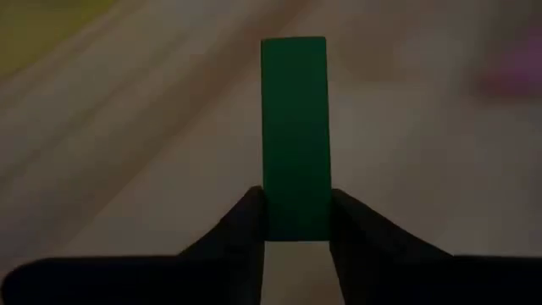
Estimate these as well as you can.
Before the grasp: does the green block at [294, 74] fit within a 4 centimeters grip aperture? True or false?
true
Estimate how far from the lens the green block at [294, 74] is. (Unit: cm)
It's roughly 10.0 centimeters from the lens.
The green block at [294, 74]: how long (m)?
Probably 0.073 meters.
